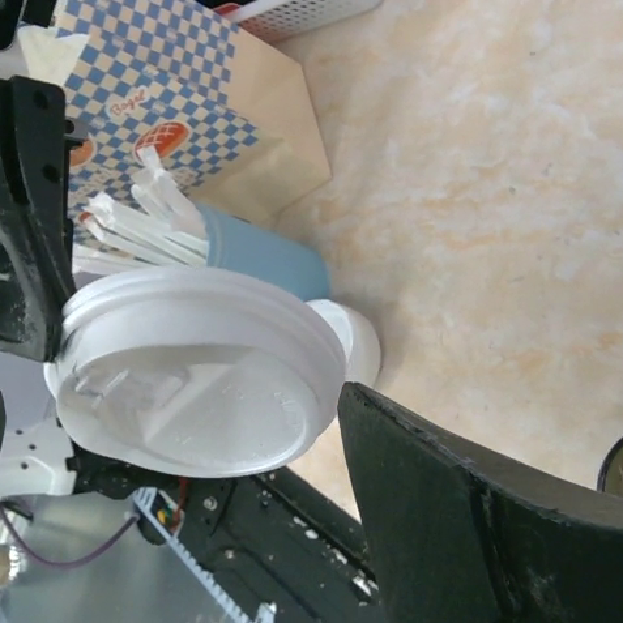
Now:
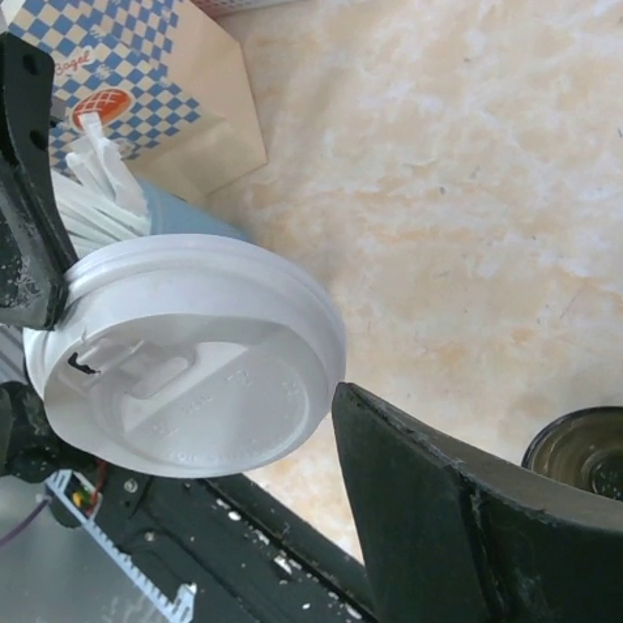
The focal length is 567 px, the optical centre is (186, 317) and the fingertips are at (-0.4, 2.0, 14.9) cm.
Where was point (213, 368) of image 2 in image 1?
[205, 385]
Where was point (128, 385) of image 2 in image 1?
[136, 402]
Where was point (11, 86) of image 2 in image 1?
[23, 126]
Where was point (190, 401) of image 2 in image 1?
[194, 413]
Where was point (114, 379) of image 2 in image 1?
[121, 398]
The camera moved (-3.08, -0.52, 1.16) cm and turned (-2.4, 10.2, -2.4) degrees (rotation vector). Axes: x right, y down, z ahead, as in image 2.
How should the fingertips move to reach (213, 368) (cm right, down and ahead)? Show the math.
Same point in image 1: (205, 385)
Lens distortion: small
Corrected for the turn = (205, 385) rotated by (2.4, -10.2, 2.4) degrees = (101, 360)
Shift in x = 101 − 213 = -112 px
Pixels from centre = 101 − 186 = -85 px
Depth = (focal length × move right − pixels from centre × move ahead) / shift = (567 × (-3.08) − (-85) × 1.16) / (-112) = (-1746.36 − (-98.6)) / (-112) = -1647.76 / (-112) = 14.7 cm
Right of the camera = (x − centre x) × depth / focal length = (213 − 186) × 14.7 / 567 = 0.7 cm
Down from the camera = (y − centre y) × depth / focal length = (368 − 317) × 14.7 / 567 = 1.3 cm
From the fingertips = (right, down, depth) − fingertips = (0.7, 1.3, 14.7) − (-0.4, 2.0, 14.9) = (1.1, -0.7, -0.2) cm
Would closing now pinch that exact spot? yes
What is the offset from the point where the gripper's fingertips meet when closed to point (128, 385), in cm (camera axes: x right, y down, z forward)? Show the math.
Same point in image 1: (136, 402)
Lens distortion: small
Corrected for the turn = (136, 402) rotated by (2.4, -10.2, 2.4) degrees = (29, 376)
Shift in x = 29 − 128 = -99 px
Pixels from centre = 29 − 186 = -157 px
Depth = (focal length × move right − pixels from centre × move ahead) / shift = (567 × (-3.08) − (-157) × 1.16) / (-99) = (-1746.36 − (-182.12)) / (-99) = -1564.24 / (-99) = 15.8 cm
Right of the camera = (x − centre x) × depth / focal length = (128 − 186) × 15.8 / 567 = -1.6 cm
Down from the camera = (y − centre y) × depth / focal length = (385 − 317) × 15.8 / 567 = 1.9 cm
From the fingertips = (right, down, depth) − fingertips = (-1.6, 1.9, 15.8) − (-0.4, 2.0, 14.9) = (-1.2, -0.1, 0.9) cm
Would closing now pinch that exact spot? maybe
